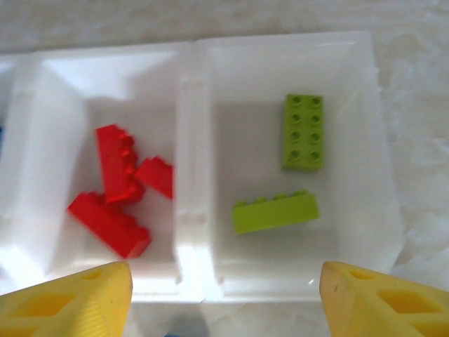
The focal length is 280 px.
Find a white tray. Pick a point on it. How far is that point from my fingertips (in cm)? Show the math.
Where the fingertips would meet: at (226, 275), depth ≈ 9.3 cm
White tray: at (198, 103), depth ≈ 18.2 cm
Forward = object depth − fingertip depth = 18.2 − 9.3 = 8.9 cm
Right of the fingertips ≈ -1.8 cm
Down from the fingertips ≈ -8.0 cm
Straight-line distance = √(forward² + right² + down²) = √(8.9² + (-1.8)² + (-8.0)²) = 12.1 cm
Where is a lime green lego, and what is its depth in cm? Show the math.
Location: (303, 123)
Edges: (302, 169), (306, 95)
Apparent size = √((306 − 302)² + (169 − 95)²) = 74 px
True size ≈ 6.4 cm
Distance = focal length × true size ÷ apparent size = 280 × 6.4 ÷ 74 = 24.2 cm
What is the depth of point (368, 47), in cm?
18.3
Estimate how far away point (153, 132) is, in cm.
26.2
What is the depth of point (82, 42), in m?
0.297
